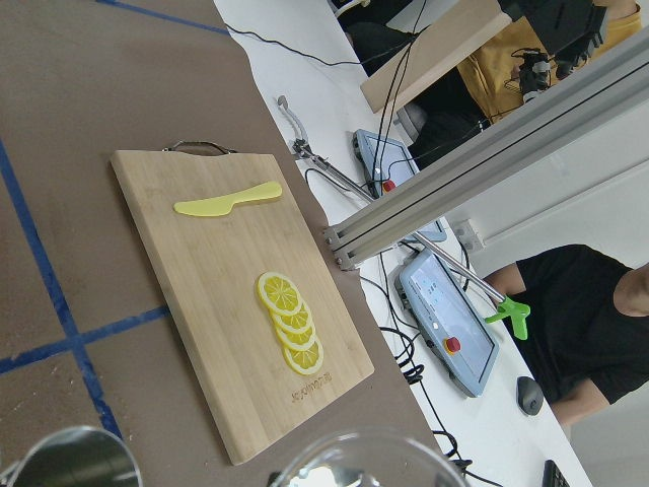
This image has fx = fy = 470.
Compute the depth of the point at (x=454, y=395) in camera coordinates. 37.0 inches
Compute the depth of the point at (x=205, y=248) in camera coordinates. 19.7 inches
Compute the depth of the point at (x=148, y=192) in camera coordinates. 19.0 inches
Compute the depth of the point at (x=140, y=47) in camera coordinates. 23.5 inches
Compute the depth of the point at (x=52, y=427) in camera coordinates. 13.6 inches
